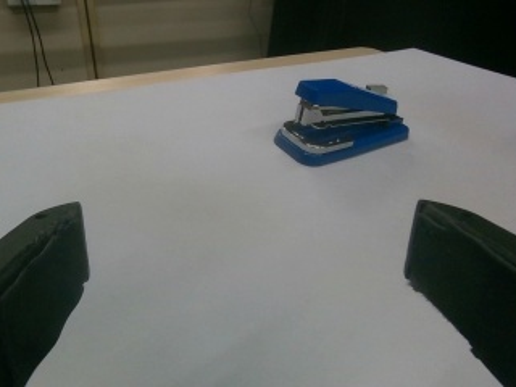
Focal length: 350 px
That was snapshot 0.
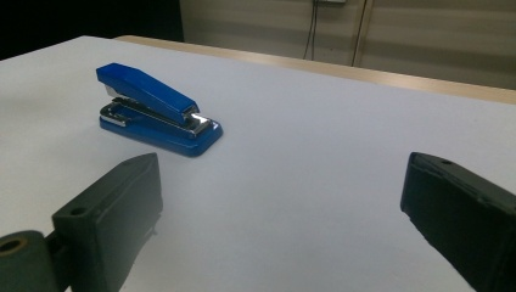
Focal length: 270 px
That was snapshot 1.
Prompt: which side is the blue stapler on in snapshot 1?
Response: left

